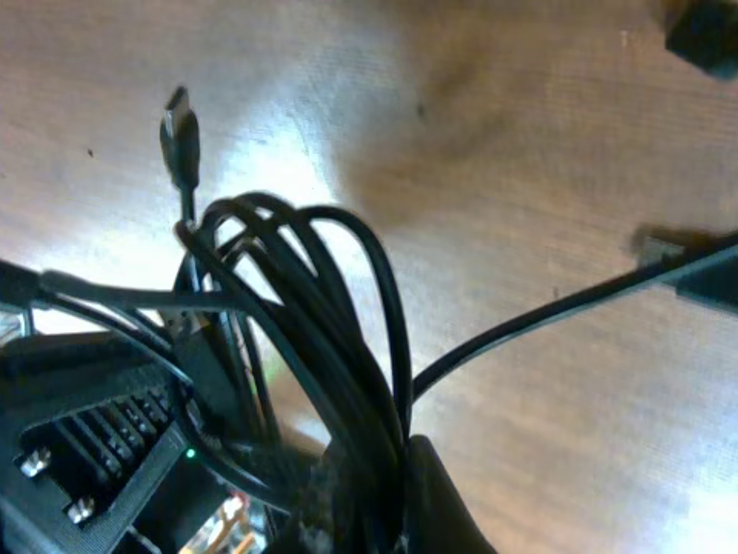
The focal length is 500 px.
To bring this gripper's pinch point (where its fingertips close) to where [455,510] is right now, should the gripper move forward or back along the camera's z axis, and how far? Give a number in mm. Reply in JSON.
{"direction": "back", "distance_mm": 30}

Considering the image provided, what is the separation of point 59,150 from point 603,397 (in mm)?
346

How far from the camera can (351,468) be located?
0.08 metres

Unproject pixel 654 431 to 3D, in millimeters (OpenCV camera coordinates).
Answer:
(105, 57, 178)

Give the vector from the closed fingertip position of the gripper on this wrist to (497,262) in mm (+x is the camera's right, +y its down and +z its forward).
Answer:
(42, -40, 82)

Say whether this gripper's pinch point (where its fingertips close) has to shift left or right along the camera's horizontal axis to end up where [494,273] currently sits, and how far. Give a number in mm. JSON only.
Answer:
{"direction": "right", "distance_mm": 42}

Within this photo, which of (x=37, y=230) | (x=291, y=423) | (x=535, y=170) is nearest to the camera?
(x=535, y=170)

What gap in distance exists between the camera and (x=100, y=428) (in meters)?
0.17

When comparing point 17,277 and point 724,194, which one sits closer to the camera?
point 724,194

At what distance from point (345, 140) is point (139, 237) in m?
0.20

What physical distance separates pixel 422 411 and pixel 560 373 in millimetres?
88

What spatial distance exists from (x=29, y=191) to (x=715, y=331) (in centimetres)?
45.2

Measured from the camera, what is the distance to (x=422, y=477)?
7.3 centimetres

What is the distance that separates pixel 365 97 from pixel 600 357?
123 mm

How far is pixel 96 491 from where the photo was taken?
0.16 metres

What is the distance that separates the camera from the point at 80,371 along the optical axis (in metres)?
0.16

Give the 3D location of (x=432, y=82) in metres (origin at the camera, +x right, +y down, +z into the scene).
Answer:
(0.020, -0.061, 0.154)

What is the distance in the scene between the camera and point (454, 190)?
0.562ft

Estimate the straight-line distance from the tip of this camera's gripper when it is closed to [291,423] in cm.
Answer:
27.4

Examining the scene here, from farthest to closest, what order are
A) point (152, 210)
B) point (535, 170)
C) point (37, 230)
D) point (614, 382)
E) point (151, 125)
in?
point (37, 230)
point (152, 210)
point (151, 125)
point (614, 382)
point (535, 170)

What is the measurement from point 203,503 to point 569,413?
0.996 ft

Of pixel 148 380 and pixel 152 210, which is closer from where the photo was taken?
pixel 148 380

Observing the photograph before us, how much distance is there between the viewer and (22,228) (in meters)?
0.46

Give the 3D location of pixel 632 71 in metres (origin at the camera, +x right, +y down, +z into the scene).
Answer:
(0.066, -0.052, 0.121)

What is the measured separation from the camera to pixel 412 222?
0.623 ft

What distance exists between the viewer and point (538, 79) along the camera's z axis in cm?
13.5
